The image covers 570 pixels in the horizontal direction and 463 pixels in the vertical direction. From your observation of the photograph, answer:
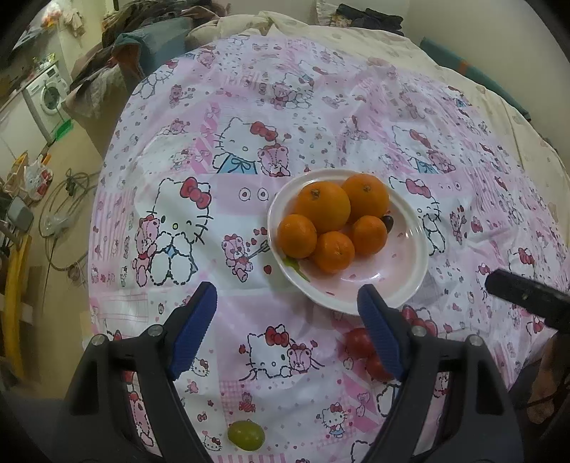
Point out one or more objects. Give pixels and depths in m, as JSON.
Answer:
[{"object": "patterned bedspread", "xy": [249, 107], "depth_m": 0.352}]

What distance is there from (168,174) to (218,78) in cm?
28.9

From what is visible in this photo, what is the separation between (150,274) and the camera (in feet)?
0.62

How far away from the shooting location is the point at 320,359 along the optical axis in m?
0.18

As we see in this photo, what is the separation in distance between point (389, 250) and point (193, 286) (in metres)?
0.23

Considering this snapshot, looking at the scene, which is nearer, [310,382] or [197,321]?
[197,321]

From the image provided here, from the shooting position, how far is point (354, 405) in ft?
0.50

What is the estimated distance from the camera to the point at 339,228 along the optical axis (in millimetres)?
234

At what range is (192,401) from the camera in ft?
0.45

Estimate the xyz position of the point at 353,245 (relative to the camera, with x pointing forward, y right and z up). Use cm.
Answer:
(21.9, 7.0, -1.8)

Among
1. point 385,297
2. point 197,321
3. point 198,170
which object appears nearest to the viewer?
point 197,321

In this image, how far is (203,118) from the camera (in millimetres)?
312

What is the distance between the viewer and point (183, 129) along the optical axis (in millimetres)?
291

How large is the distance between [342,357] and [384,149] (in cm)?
33.3

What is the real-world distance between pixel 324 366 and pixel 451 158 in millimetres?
427

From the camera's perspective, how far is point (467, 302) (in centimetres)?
20.4

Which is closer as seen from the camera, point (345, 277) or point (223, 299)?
point (223, 299)

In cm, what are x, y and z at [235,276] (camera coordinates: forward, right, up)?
(20.9, -5.0, -4.7)
